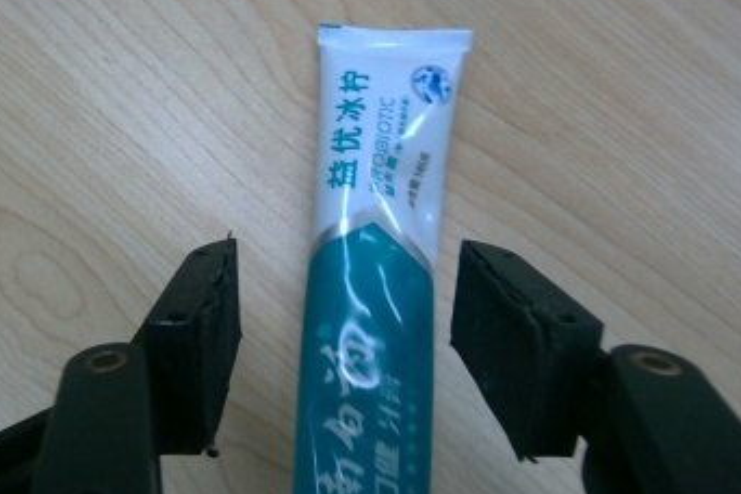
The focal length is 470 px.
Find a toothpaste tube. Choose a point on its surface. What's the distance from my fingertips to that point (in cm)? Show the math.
Where the fingertips would meet: pixel (344, 271), depth ≈ 11.2 cm
Toothpaste tube: pixel (388, 68), depth ≈ 13.5 cm
Forward = object depth - fingertip depth = 13.5 - 11.2 = 2.3 cm
Right of the fingertips ≈ 1.5 cm
Down from the fingertips ≈ -5.7 cm
Distance = sqrt(forward^2 + right^2 + down^2) = sqrt(2.3^2 + 1.5^2 + (-5.7)^2) = 6.3 cm
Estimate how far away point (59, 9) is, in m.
0.153
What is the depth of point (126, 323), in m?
0.132
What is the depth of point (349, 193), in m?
0.122
